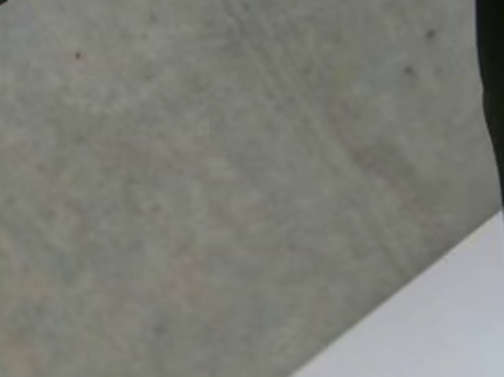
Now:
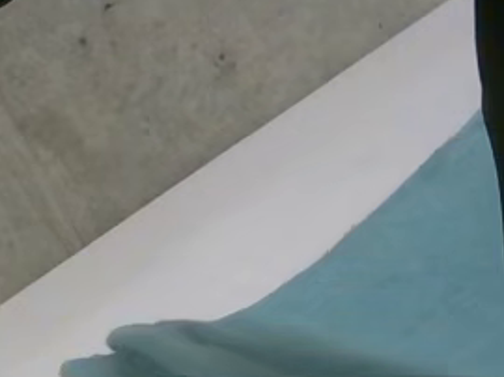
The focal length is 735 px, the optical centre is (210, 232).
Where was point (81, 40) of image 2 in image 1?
[407, 69]
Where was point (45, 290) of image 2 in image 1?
[396, 316]
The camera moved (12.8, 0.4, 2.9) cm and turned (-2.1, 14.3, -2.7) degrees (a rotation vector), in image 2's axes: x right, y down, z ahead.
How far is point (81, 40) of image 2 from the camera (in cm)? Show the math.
Same point in image 1: (407, 69)
Lens distortion: small
Without the rotation = (407, 69) rotated by (2.1, -14.3, 2.7) degrees = (228, 52)
Disparity in x = 228 - 81 = 147 px
Pixels from centre = 228 - 210 = 18 px
Depth = (focal length · move right - pixels from centre · move ahead) / disparity = (735 · 12.8 - 18 · 2.9) / 147 = (9408 - 52.2) / 147 = 9355.8 / 147 = 63.6 cm
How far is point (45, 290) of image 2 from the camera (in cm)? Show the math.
Same point in image 1: (396, 316)
Lens distortion: small
Without the rotation = (396, 316) rotated by (2.1, -14.3, 2.7) degrees = (205, 291)
Disparity in x = 205 - 45 = 160 px
Pixels from centre = 205 - 210 = -5 px
Depth = (focal length · move right - pixels from centre · move ahead) / disparity = (735 · 12.8 - (-5) · 2.9) / 160 = (9408 - (-14.5)) / 160 = 9422.5 / 160 = 58.9 cm
